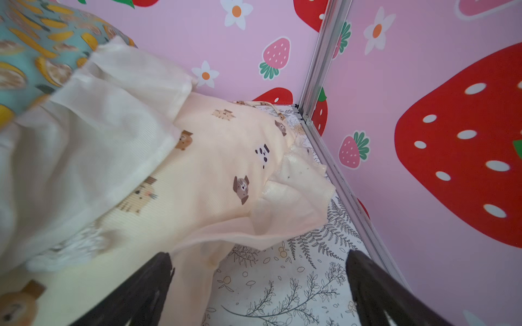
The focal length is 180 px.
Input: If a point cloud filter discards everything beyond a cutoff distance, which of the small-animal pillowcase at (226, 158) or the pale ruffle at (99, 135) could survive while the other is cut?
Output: The pale ruffle
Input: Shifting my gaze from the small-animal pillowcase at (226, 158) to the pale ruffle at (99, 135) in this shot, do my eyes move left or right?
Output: Left
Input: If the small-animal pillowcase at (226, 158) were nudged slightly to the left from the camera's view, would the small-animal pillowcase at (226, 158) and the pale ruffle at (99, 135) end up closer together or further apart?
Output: Closer together
